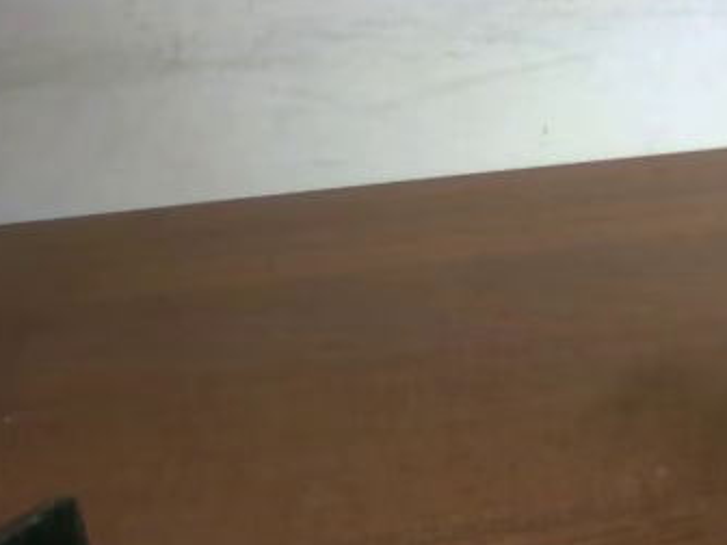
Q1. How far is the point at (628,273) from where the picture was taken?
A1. 44.7 centimeters

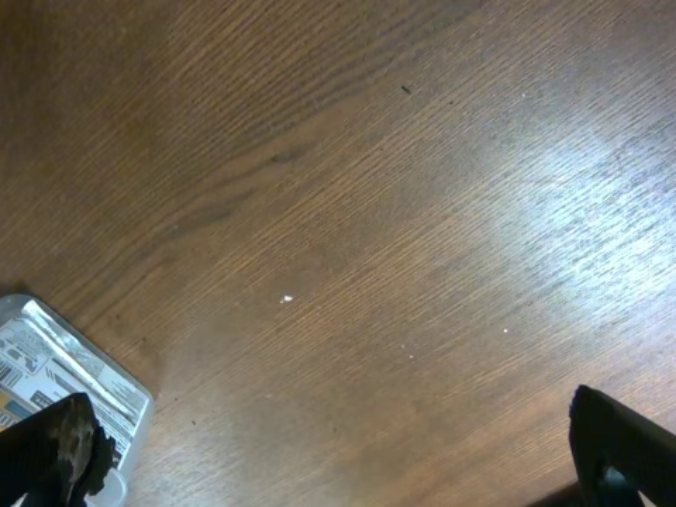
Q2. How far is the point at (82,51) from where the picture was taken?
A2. 20.8 centimeters

